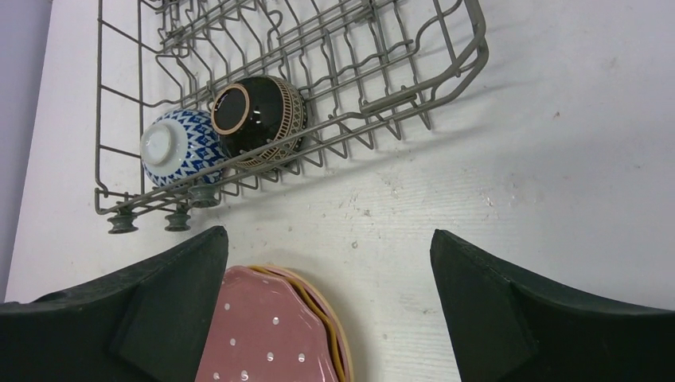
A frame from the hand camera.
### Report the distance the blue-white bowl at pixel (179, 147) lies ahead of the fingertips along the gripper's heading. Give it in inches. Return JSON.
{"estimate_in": 8.2}

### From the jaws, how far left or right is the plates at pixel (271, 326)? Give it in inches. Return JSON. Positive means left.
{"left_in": 2.2}

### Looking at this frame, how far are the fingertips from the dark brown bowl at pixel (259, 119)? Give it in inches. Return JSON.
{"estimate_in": 8.8}

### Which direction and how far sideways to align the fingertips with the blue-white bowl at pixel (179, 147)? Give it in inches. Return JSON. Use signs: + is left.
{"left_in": 6.8}

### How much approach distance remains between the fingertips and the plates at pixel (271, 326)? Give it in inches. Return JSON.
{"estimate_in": 1.0}

